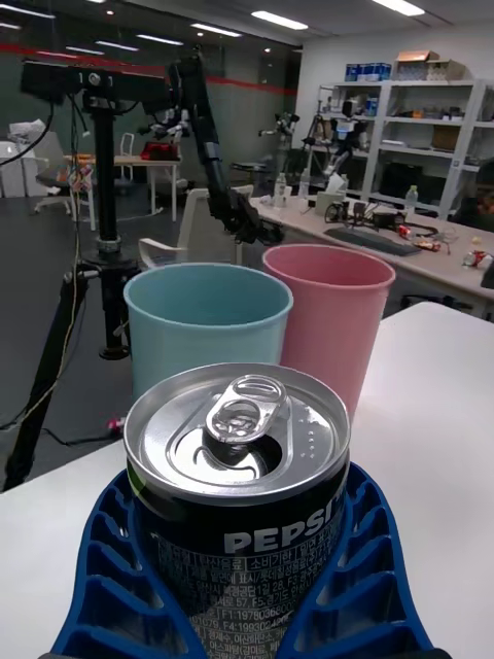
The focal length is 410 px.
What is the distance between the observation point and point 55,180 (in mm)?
4935

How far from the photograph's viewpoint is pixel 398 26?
6.40 metres

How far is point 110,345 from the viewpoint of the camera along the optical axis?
0.85 metres

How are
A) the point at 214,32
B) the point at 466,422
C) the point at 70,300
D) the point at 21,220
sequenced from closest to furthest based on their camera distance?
the point at 466,422, the point at 70,300, the point at 21,220, the point at 214,32

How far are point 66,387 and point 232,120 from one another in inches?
272.91

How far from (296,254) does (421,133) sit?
7347 mm

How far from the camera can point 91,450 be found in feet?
5.30

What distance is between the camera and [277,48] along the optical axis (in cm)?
748.4

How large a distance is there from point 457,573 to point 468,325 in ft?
2.10

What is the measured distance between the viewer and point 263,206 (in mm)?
2493

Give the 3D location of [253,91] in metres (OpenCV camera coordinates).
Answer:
(0.158, -4.511, 7.526)

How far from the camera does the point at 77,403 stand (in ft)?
6.28

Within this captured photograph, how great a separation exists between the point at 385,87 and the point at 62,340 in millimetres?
7587

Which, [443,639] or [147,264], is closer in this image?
[443,639]

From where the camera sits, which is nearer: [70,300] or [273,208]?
[70,300]

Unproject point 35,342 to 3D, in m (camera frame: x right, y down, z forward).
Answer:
(-1.256, 0.065, 2.404)

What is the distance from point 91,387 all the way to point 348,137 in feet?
16.21

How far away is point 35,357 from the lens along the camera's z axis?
2258mm

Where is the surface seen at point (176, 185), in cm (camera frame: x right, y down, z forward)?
(-99.2, -210.0, 580.9)

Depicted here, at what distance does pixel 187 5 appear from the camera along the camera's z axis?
616.1 cm

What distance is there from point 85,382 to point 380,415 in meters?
1.81

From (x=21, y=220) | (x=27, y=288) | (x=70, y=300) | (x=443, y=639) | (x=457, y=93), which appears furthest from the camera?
(x=457, y=93)
